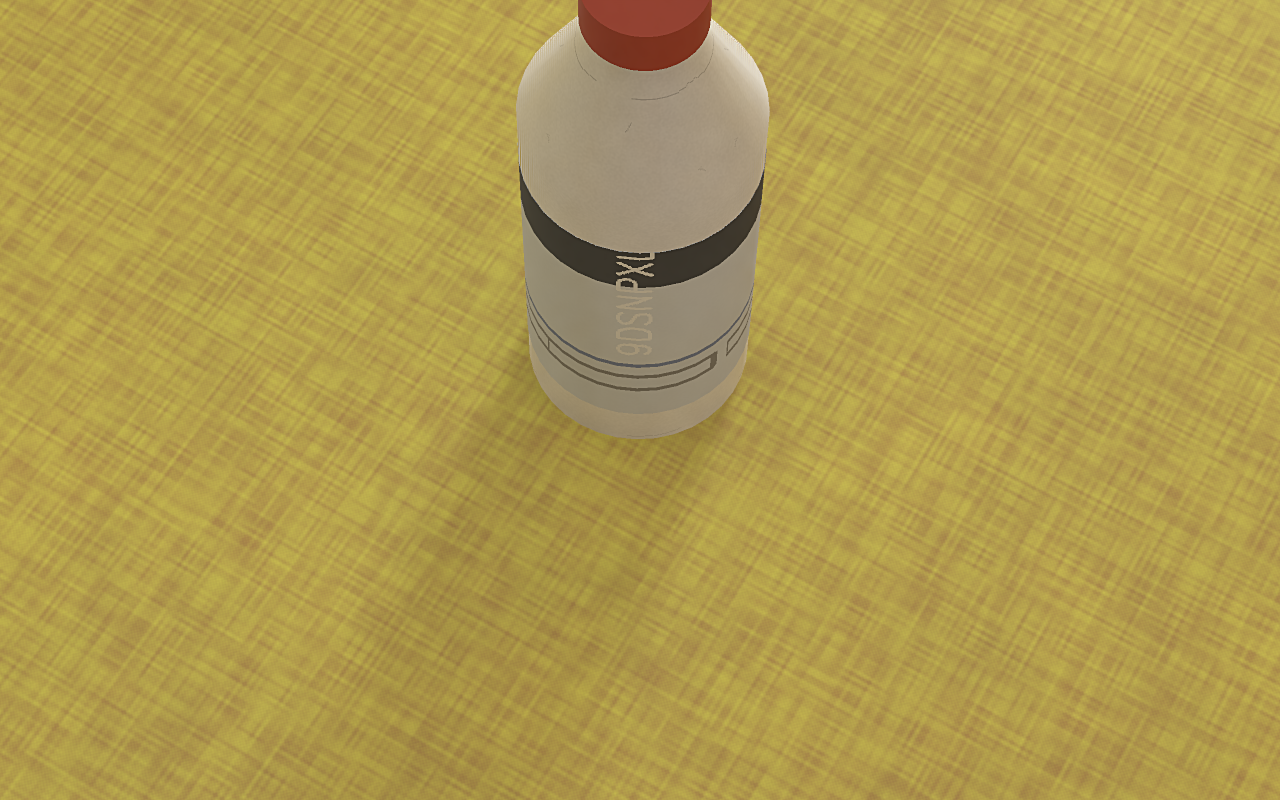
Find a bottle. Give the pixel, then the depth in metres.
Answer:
(640, 213), 0.623 metres

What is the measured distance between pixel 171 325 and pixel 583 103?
17.9 centimetres

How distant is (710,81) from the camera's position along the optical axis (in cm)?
61.2

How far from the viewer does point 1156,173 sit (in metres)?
0.766

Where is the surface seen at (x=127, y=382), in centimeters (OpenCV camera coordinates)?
(-14.0, -0.5, 73.2)

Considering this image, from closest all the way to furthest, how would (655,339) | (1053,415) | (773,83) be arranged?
(655,339), (1053,415), (773,83)

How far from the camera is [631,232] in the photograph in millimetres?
630

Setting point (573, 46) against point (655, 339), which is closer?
point (573, 46)

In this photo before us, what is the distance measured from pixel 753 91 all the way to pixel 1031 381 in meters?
0.148

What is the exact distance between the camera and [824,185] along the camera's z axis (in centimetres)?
76.3

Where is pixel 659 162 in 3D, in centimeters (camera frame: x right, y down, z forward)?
(0.4, -5.4, 61.6)

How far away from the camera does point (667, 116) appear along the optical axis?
60.9 cm

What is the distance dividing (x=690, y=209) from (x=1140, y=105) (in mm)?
206

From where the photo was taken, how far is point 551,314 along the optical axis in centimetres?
68.5

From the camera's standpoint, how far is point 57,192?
29.91 inches

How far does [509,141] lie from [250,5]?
9.1cm

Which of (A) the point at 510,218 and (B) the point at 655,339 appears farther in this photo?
(A) the point at 510,218

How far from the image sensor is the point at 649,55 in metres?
0.592
